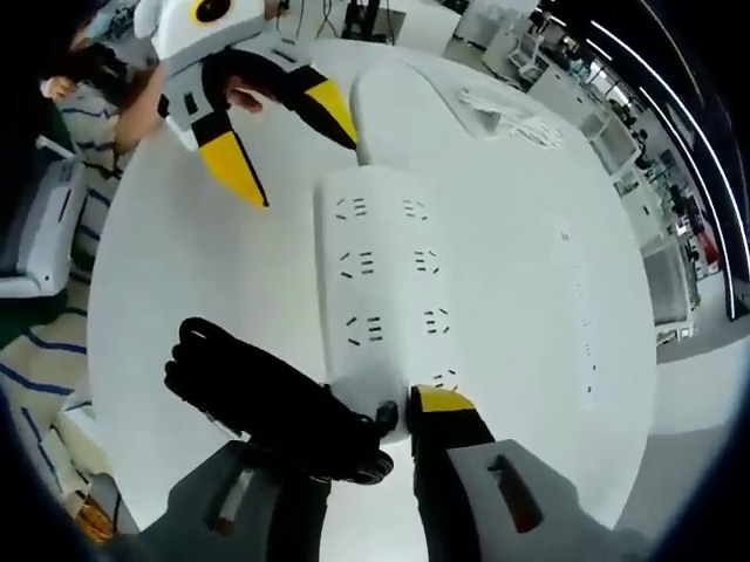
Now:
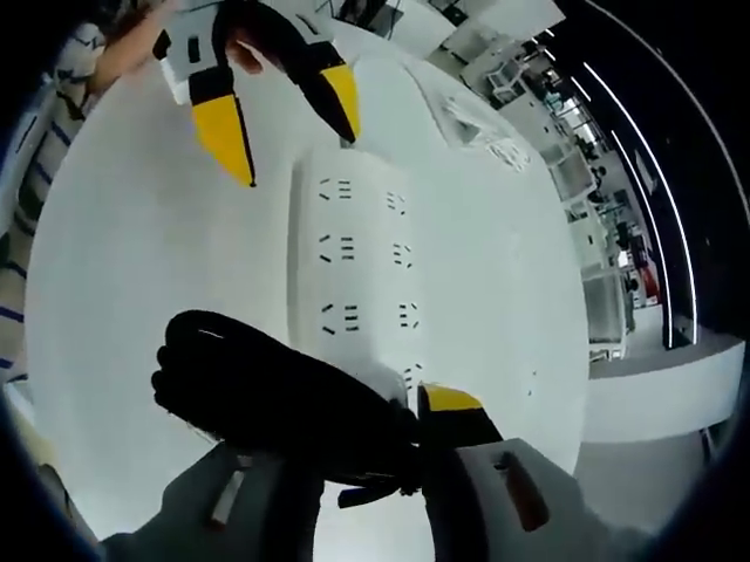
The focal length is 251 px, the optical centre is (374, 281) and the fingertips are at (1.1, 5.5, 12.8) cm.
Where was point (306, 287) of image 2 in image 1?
[331, 304]
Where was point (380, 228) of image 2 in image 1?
[398, 238]
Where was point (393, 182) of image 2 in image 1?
[410, 189]
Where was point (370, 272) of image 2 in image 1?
[391, 282]
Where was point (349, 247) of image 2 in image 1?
[369, 261]
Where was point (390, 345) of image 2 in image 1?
[416, 352]
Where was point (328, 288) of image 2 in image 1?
[351, 303]
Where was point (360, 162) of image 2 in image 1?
[373, 176]
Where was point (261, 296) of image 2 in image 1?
[295, 316]
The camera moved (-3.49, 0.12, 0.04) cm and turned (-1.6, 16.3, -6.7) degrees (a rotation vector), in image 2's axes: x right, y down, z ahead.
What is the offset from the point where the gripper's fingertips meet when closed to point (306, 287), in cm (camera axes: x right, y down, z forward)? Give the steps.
In image 1: (331, 304)
Lens distortion: small
Corrected for the turn = (331, 304) rotated by (1.6, -16.3, 6.7) degrees = (249, 289)
Shift in x = 249 - 306 = -57 px
Pixels from centre = 249 - 374 = -125 px
Depth = (focal length * move right - pixels from centre * move ahead) / shift = (251 * (-3.49) - (-125) * 0.04) / (-57) = (-875.99 - (-5)) / (-57) = -870.99 / (-57) = 15.3 cm
Right of the camera ~ -4.3 cm
Down from the camera ~ 0.4 cm
From the fingertips = (right, down, depth) - fingertips = (-4.3, 0.4, 15.3) - (1.1, 5.5, 12.8) = (-5.4, -5.1, 2.5) cm
Would closing now pinch that exact spot? no
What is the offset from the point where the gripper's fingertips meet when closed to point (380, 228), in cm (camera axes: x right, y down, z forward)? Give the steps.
In image 1: (398, 238)
Lens distortion: small
Corrected for the turn = (398, 238) rotated by (1.6, -16.3, 6.7) degrees = (331, 229)
Shift in x = 331 - 380 = -49 px
Pixels from centre = 331 - 374 = -43 px
Depth = (focal length * move right - pixels from centre * move ahead) / shift = (251 * (-3.49) - (-43) * 0.04) / (-49) = (-875.99 - (-1.72)) / (-49) = -874.27 / (-49) = 17.8 cm
Right of the camera = (x - centre x) * depth / focal length = (380 - 374) * 17.8 / 251 = 0.4 cm
Down from the camera = (y - centre y) * depth / focal length = (228 - 281) * 17.8 / 251 = -3.8 cm
From the fingertips = (right, down, depth) - fingertips = (0.4, -3.8, 17.8) - (1.1, 5.5, 12.8) = (-0.7, -9.3, 5.0) cm
Would closing now pinch that exact spot? no
